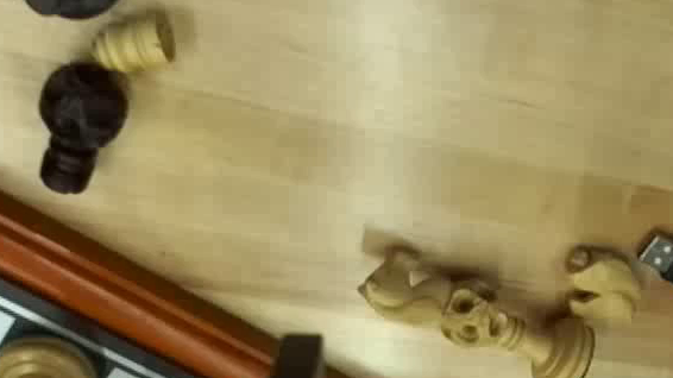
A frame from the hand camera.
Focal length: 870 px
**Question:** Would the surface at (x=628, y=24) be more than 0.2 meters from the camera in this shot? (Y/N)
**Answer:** Y

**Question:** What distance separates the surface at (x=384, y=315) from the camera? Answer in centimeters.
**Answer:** 31.9 centimeters

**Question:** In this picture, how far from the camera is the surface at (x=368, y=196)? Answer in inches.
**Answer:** 12.4 inches

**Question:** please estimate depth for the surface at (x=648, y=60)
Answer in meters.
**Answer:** 0.292 meters

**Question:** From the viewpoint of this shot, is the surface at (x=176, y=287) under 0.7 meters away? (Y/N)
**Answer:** Y

